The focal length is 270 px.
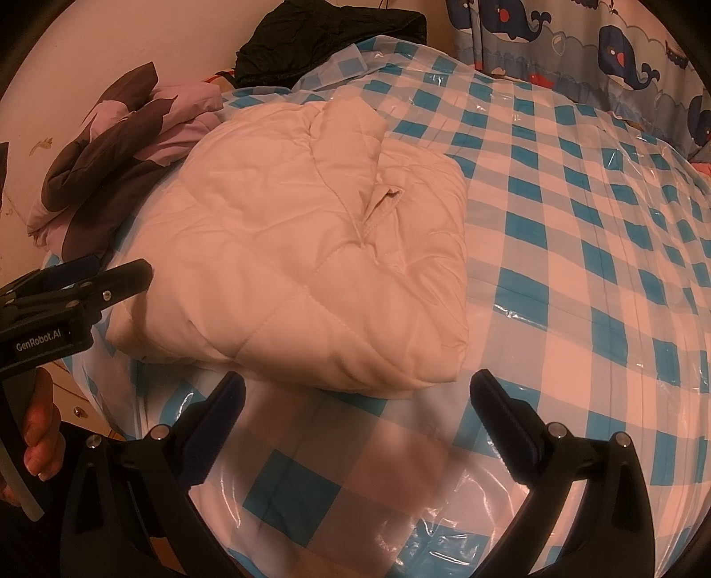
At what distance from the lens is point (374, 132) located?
0.218 meters

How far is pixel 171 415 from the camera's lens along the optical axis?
187 millimetres

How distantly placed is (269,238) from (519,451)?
15.7 centimetres

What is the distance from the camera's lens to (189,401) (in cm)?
19.5

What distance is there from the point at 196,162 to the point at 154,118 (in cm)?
17.6

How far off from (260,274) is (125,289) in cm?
8.0

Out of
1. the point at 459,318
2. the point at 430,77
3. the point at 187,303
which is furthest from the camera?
the point at 430,77

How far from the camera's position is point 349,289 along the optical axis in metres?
0.136

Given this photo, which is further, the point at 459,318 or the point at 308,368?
the point at 459,318

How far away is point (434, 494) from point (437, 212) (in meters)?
0.217

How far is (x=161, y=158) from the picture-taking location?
0.908 feet

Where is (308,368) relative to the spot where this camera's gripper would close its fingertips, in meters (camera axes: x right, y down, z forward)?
(-0.025, -0.004, 0.000)

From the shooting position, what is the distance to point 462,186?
0.270 meters

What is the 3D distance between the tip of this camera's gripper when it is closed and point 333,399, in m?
0.077

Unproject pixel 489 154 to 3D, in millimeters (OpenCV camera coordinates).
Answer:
(229, -254, 394)

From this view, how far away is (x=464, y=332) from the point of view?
0.160 m

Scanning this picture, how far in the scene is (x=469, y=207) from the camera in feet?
1.031

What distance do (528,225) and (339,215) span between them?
25.8 centimetres

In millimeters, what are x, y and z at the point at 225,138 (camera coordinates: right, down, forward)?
(-122, -149, 202)

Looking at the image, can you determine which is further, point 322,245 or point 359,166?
point 359,166

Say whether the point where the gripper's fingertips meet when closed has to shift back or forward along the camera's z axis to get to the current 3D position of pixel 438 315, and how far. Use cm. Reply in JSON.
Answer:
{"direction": "forward", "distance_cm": 3.3}

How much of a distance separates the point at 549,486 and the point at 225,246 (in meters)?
0.176

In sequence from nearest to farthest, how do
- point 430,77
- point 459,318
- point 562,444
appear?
point 562,444 < point 459,318 < point 430,77

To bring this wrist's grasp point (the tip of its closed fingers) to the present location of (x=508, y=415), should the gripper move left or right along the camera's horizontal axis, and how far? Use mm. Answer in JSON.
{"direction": "right", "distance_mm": 49}

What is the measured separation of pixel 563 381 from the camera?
174 mm

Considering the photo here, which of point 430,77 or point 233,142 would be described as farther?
point 430,77

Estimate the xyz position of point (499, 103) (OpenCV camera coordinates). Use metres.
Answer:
(0.327, -0.456, 0.456)
